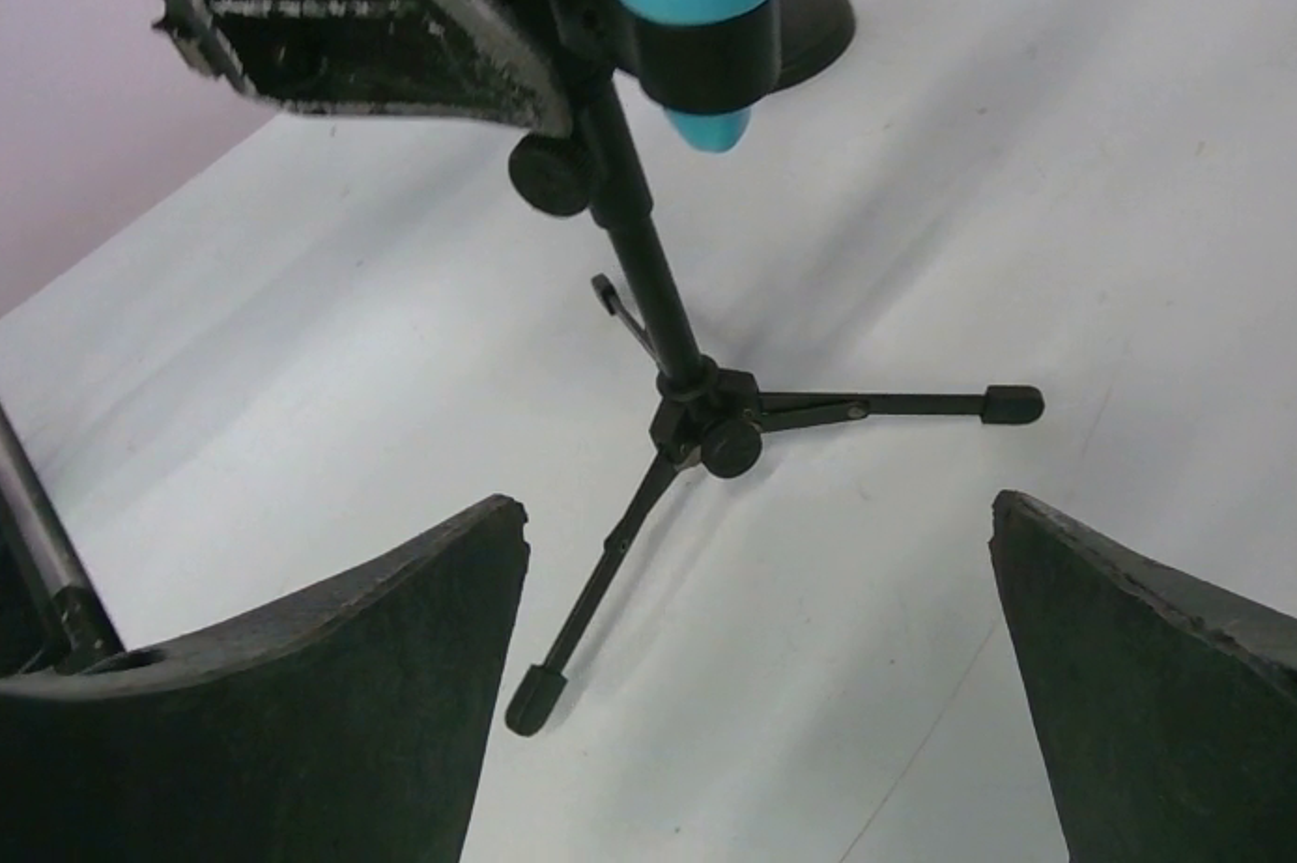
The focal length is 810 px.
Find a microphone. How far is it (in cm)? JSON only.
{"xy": [705, 8], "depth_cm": 13.9}
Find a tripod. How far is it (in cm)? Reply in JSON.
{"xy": [574, 172], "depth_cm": 19.4}
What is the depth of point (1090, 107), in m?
0.39
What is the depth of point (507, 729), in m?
0.28
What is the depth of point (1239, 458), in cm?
26.9
